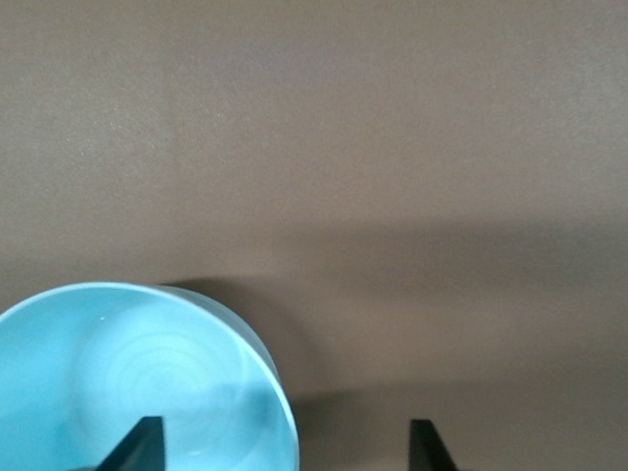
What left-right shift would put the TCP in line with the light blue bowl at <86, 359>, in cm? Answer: 8.8cm to the left.
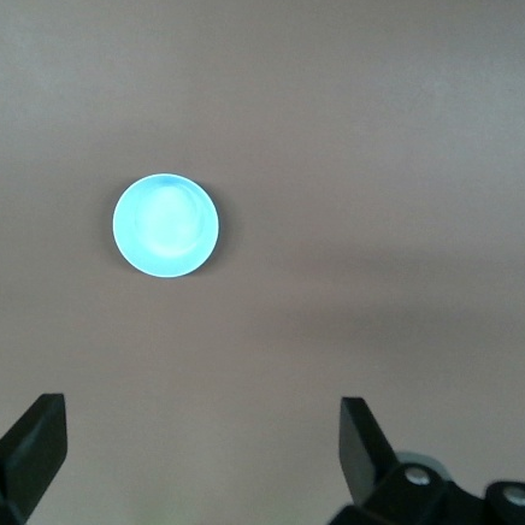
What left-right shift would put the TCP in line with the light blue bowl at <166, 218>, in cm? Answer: 7.2cm to the left.
